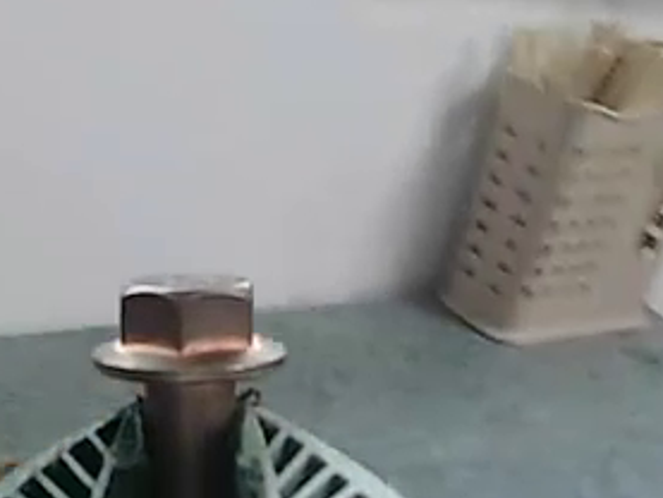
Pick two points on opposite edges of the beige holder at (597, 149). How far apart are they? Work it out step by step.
Physical size ≈ 19.6 cm
Edges: (544, 337), (630, 41)
Size in the image = √((630 - 544)² + (337 - 41)²) = 308 px
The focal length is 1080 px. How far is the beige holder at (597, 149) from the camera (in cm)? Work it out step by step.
Distance from the camera = focal length · physical size / size in the image = 1080 · 19.6 / 308 = 68.7 cm
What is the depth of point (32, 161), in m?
0.541
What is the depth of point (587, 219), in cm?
67.0
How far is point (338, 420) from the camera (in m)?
0.564
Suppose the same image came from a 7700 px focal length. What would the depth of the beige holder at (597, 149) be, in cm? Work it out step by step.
Distance from the camera = focal length · physical size / size in the image = 7700 · 19.6 / 308 = 490.0 cm
